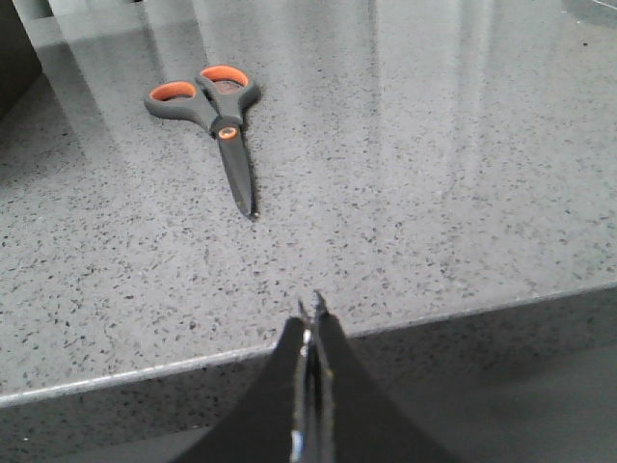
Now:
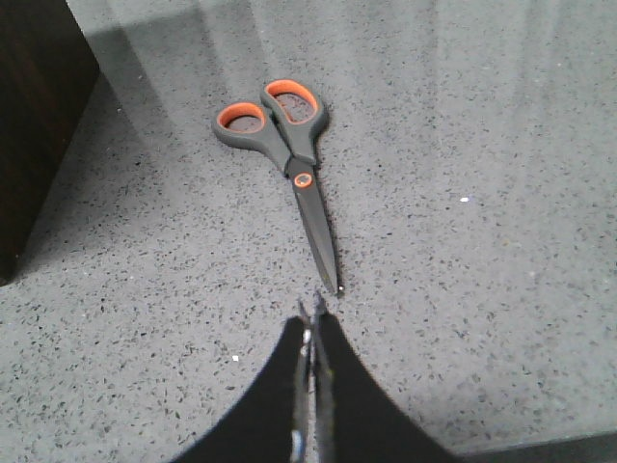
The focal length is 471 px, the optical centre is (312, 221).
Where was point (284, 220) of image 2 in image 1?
[207, 167]
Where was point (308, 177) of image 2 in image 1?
[233, 130]
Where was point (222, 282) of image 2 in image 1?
[134, 216]
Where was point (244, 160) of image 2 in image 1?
[173, 127]
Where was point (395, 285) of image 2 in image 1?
[310, 208]
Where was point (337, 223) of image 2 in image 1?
[259, 167]
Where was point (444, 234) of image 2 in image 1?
[360, 169]
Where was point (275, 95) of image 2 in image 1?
[210, 79]
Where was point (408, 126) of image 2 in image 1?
[334, 98]
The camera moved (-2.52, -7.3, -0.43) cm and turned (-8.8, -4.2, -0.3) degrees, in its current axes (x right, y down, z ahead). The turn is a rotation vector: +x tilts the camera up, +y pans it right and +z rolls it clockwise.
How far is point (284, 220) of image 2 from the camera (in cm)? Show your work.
In image 1: (207, 167)
Lens distortion: small
Corrected for the turn = (207, 167) rotated by (8.8, 4.2, 0.3) degrees = (241, 93)
Disparity in y = 93 - 220 = -127 px
Pixels from centre = 93 - 221 = -128 px
Depth = (focal length * move down - pixels from centre * move ahead) / disparity = (471 * (-7.3) - (-128) * (-0.43)) / (-127) = (-3438.3 - 55.04) / (-127) = -3493.34 / (-127) = 27.5 cm
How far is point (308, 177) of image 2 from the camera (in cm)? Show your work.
In image 1: (233, 130)
Lens distortion: small
Corrected for the turn = (233, 130) rotated by (8.8, 4.2, 0.3) degrees = (266, 53)
Disparity in y = 53 - 177 = -124 px
Pixels from centre = 53 - 221 = -168 px
Depth = (focal length * move down - pixels from centre * move ahead) / disparity = (471 * (-7.3) - (-168) * (-0.43)) / (-124) = (-3438.3 - 72.24) / (-124) = -3510.54 / (-124) = 28.3 cm
